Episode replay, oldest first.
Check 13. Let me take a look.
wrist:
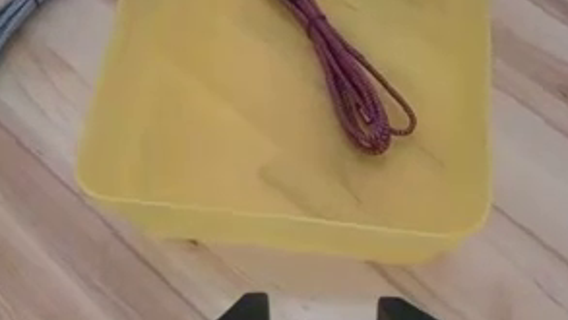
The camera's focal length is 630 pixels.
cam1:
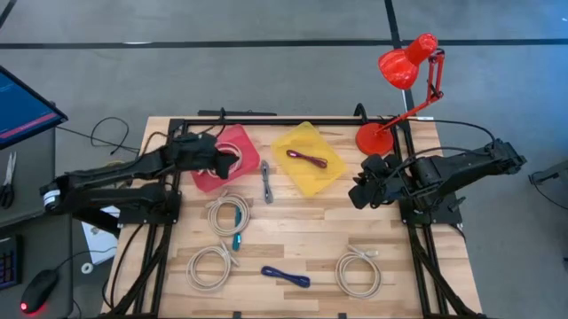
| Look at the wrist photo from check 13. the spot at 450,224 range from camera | 337 millimeters |
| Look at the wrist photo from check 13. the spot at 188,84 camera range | 380 millimeters |
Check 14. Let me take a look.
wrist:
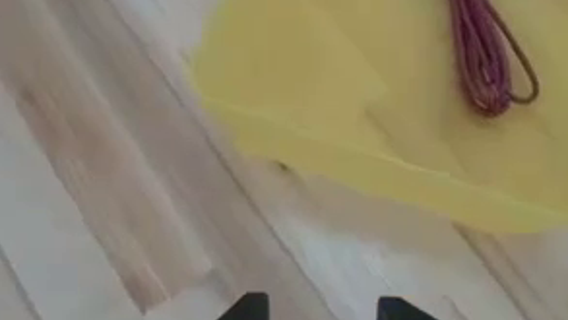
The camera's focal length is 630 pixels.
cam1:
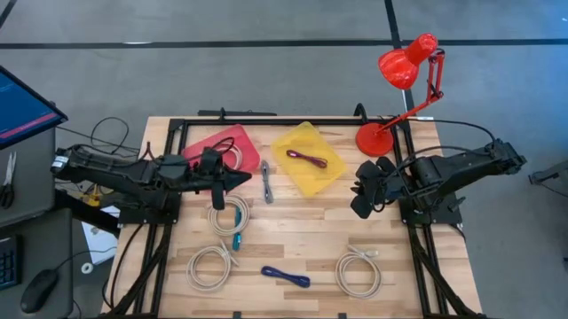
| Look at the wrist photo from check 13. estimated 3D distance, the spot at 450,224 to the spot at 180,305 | 148 millimeters |
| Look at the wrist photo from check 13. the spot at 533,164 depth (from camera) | 354 millimeters |
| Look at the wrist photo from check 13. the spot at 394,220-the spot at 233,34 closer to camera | the spot at 394,220 |
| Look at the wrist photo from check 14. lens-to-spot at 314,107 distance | 348 millimeters |
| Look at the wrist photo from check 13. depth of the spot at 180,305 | 321 millimeters |
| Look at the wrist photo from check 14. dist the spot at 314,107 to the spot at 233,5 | 73 millimeters |
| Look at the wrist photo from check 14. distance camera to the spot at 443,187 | 273 millimeters |
